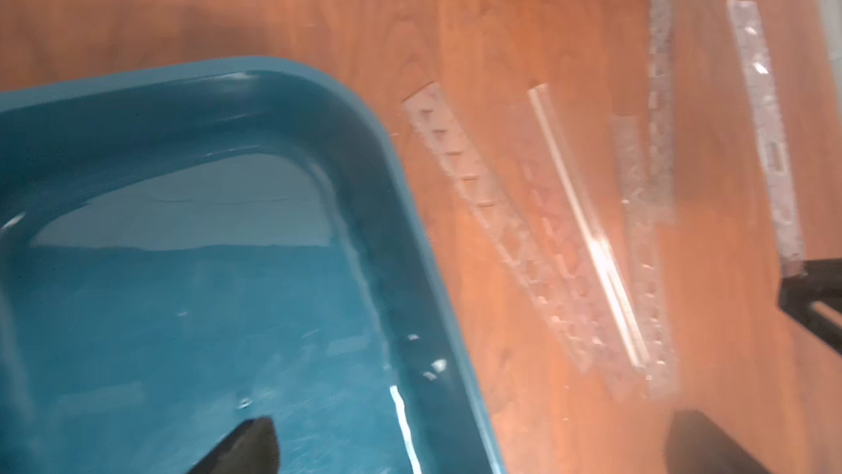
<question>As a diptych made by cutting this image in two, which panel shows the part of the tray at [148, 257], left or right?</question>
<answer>left</answer>
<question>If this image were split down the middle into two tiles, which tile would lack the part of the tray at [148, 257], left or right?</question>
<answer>right</answer>
